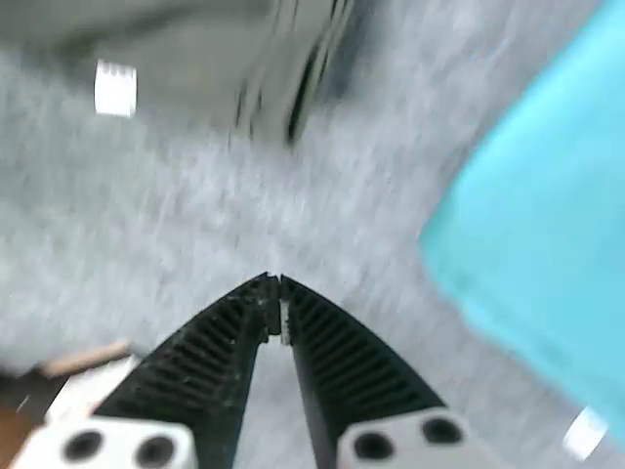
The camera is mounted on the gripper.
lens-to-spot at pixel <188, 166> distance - 20.4 centimeters
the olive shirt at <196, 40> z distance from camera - 18.0 centimeters
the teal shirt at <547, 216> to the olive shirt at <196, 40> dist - 15.2 centimeters
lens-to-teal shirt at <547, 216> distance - 16.4 centimeters
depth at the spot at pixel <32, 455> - 6.9 centimeters
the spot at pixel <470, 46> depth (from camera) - 17.7 centimeters
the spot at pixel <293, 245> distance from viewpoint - 22.1 centimeters
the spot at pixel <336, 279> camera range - 22.9 centimeters
